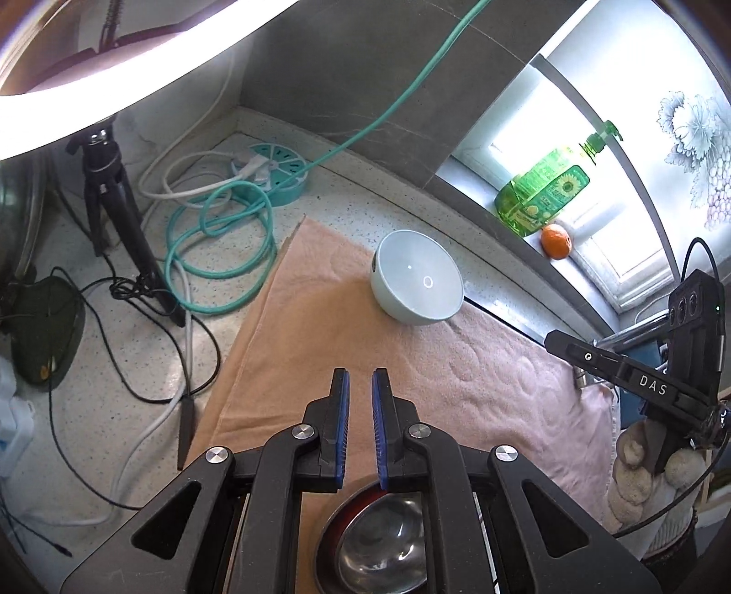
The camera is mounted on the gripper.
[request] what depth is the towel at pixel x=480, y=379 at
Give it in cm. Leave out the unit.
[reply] 33.5
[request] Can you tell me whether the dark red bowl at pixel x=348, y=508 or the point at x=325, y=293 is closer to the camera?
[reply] dark red bowl at pixel x=348, y=508
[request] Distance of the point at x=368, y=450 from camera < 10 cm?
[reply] no
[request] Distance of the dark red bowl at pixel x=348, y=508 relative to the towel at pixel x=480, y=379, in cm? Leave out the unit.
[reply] 24.9
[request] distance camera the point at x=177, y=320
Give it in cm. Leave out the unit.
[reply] 24.0
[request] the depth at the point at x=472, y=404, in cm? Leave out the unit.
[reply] 31.2
